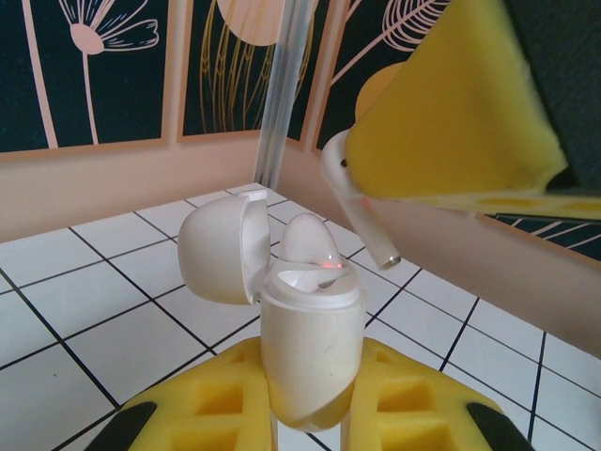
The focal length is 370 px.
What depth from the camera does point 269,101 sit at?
0.779m

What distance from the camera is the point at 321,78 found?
0.735 m

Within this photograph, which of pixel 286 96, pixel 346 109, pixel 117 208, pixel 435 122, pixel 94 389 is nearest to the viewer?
pixel 435 122

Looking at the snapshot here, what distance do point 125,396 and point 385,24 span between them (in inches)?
26.22

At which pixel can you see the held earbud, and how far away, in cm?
(362,222), 8.4 cm

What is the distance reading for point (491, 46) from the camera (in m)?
0.053

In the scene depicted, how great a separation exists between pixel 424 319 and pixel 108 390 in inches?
15.51

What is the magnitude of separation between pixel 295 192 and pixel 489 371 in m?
0.525

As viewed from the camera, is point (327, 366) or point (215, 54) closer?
point (327, 366)

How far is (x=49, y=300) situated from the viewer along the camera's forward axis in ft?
1.304

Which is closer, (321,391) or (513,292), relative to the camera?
(321,391)

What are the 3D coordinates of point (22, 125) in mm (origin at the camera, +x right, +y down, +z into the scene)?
(-331, -122, 440)

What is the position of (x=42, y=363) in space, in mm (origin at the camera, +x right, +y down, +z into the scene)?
(-231, 122, 332)

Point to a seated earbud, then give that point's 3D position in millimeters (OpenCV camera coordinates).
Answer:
[311,246], at (3, 4, 83)

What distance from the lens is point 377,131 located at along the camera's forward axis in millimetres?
73

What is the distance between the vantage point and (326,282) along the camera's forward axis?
74mm

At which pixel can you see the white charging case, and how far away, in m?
(314,329), 0.064 m

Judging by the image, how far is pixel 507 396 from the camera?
420 mm

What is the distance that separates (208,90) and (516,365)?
24.64 inches

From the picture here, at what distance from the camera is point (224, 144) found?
0.733 m
